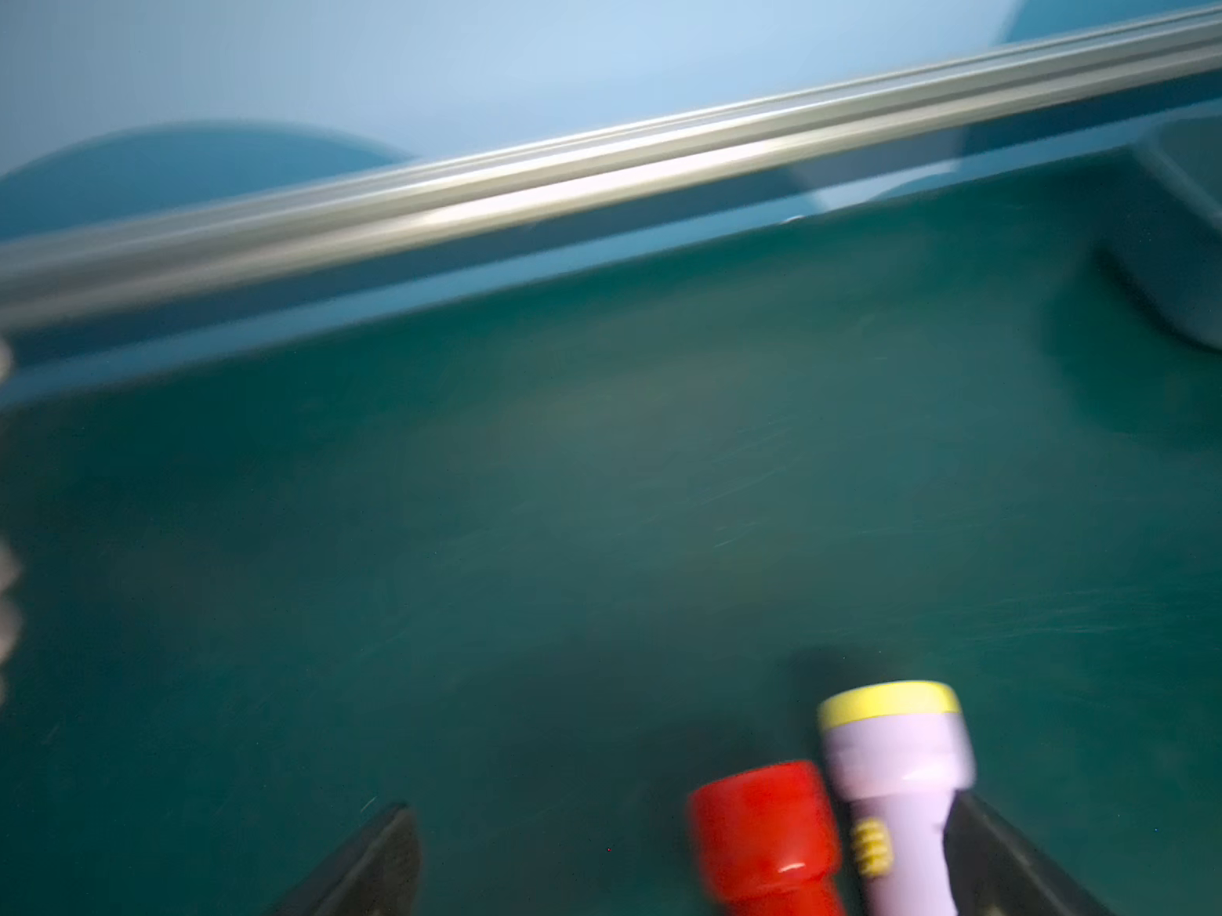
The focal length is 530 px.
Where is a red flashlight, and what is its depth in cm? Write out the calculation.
Location: (762, 814)
Opposite edges: (700, 872), (839, 848)
Span in the image = √((839 − 700)² + (872 − 848)²) = 141 px
True span ≈ 4.3 cm
Depth = focal length × true span ÷ span in the image = 530 × 4.3 ÷ 141 = 16.2 cm
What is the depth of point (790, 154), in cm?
33.8
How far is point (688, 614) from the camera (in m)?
0.240
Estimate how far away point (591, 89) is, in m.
0.324
